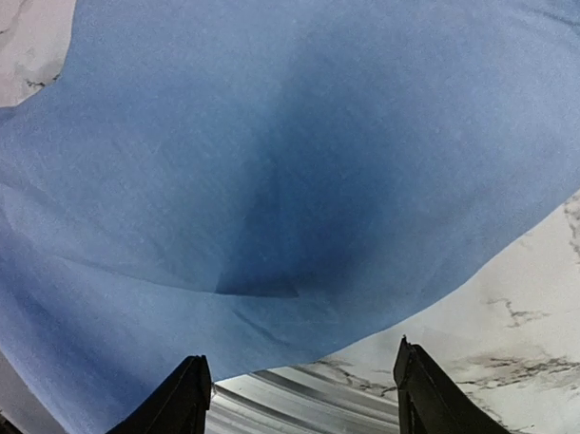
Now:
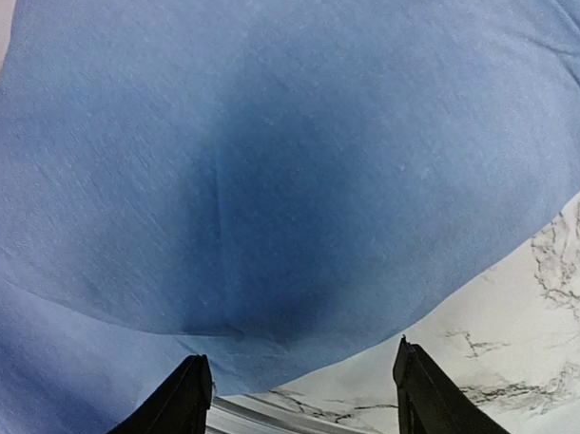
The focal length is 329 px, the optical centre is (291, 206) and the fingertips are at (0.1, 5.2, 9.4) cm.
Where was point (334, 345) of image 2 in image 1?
[382, 309]
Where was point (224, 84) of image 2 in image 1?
[278, 64]
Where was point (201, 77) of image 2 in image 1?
[256, 60]
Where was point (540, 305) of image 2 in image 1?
[577, 274]
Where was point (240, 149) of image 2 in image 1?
[294, 118]
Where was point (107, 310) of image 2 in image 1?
[172, 270]
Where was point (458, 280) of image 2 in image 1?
[496, 244]
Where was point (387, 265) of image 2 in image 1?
[429, 221]
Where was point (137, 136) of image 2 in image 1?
[201, 112]
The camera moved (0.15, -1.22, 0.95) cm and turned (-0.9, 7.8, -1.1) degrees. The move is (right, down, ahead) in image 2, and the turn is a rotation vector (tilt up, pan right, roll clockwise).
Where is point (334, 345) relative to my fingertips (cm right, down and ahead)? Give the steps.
Same point in image 1: (382, 309)
Lens distortion: too large to triangulate
Depth by eye ≈ 10.7 cm
Right of the camera ≈ 1.5 cm
Down from the camera ≈ 4.8 cm
From the fingertips = (right, down, depth) - fingertips = (1.5, 4.8, 10.7) - (0.1, 5.2, 9.4) = (1.4, -0.4, 1.3) cm
If I closed now, would that point be between the fingertips? maybe
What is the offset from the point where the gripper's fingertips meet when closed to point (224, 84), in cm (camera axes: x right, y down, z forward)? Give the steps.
Same point in image 1: (278, 64)
Lens distortion: too large to triangulate
Depth by eye ≈ 8.2 cm
Right of the camera ≈ -1.8 cm
Down from the camera ≈ -3.3 cm
From the fingertips = (right, down, depth) - fingertips = (-1.8, -3.3, 8.2) - (0.1, 5.2, 9.4) = (-1.9, -8.5, -1.2) cm
If I closed now, would that point be between the fingertips? no
